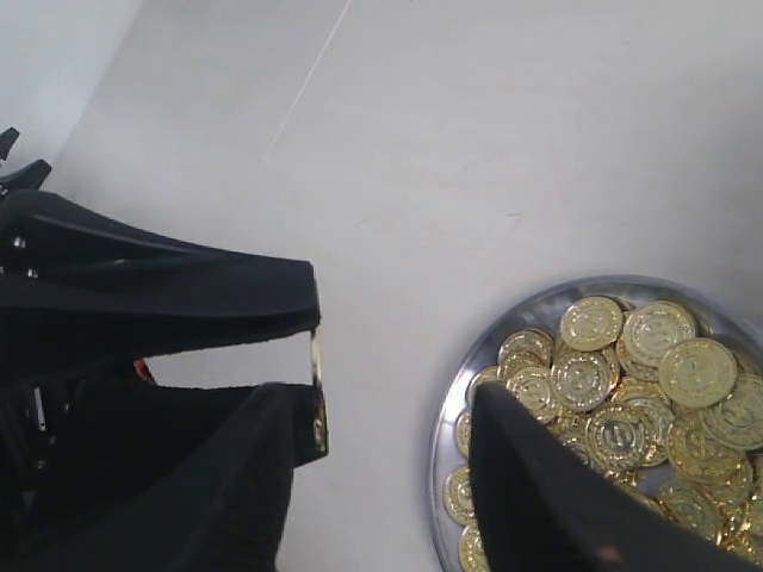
Lateral offset, tool tip to the gold coin at 698,370?
A: 6.1 inches to the right
B: 6.1 inches to the left
A: 6.1 inches to the right
Along the gripper's pointing direction, would the gold coin at 698,370 lie beyond a 10 inches advance?
A: Yes
B: No
B: No
